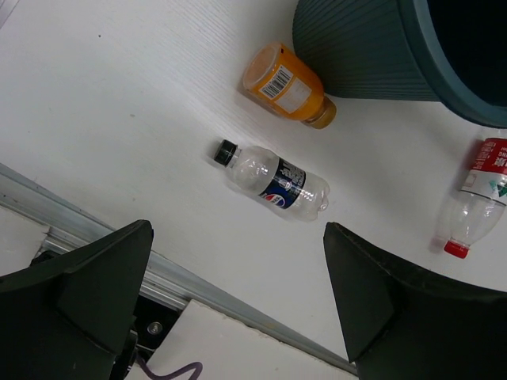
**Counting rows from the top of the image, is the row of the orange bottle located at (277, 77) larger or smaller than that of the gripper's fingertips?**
Smaller.

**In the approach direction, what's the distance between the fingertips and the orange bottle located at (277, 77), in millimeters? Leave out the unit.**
227

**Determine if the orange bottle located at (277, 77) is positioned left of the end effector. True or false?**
False.

